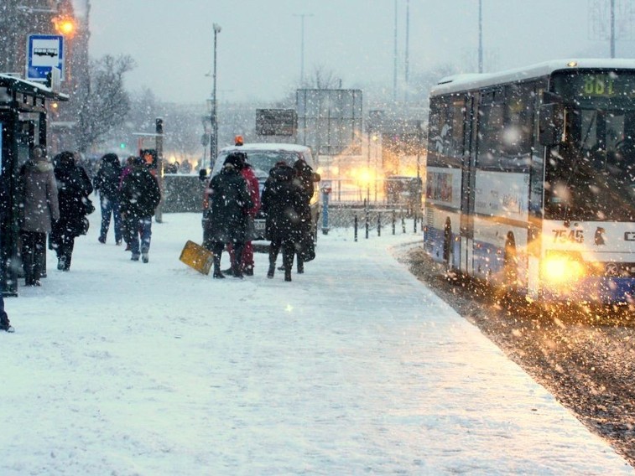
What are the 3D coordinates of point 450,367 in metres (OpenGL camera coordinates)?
(1.13, -1.11, -10.42)

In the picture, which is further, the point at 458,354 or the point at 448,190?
the point at 448,190

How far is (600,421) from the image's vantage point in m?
8.55

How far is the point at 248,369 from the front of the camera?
10.0 meters

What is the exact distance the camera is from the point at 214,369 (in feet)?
33.0

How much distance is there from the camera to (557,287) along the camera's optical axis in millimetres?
14478

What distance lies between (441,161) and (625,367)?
10.3 metres

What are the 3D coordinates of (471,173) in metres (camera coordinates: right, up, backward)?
(2.37, 0.98, -18.69)

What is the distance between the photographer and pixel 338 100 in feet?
149

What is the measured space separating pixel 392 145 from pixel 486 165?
5403 centimetres

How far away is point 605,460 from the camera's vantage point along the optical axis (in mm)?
7011

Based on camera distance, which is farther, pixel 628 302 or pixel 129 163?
pixel 129 163

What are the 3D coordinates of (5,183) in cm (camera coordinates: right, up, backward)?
(-360, 63, -1409)

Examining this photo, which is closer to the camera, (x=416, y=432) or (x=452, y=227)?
(x=416, y=432)

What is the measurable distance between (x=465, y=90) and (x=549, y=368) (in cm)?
910

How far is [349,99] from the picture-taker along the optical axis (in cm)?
4546

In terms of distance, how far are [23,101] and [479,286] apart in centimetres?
876

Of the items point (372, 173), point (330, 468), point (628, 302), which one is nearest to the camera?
point (330, 468)

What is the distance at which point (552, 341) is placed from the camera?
43.0ft

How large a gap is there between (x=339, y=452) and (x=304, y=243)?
12345 mm

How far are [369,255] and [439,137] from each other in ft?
16.2

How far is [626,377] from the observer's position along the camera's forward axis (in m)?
10.5

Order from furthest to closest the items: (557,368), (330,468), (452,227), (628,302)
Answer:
(452,227), (628,302), (557,368), (330,468)
